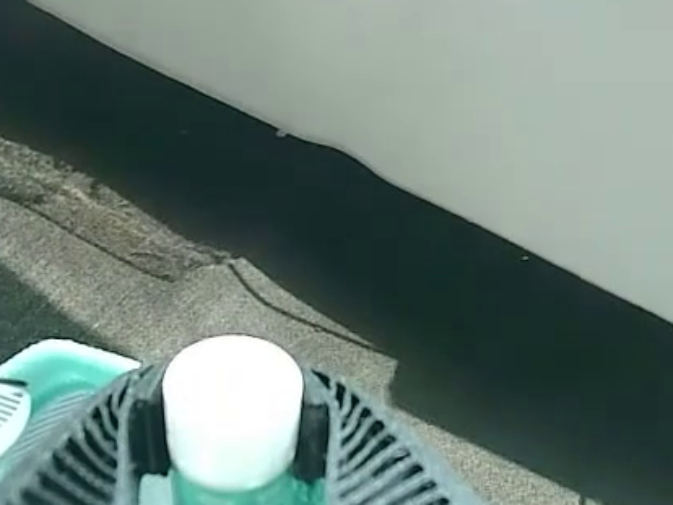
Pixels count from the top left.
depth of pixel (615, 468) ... 35.2cm.
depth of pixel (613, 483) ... 34.7cm.
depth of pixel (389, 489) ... 9.8cm.
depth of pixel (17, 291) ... 39.6cm.
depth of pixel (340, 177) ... 46.8cm.
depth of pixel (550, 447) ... 35.7cm.
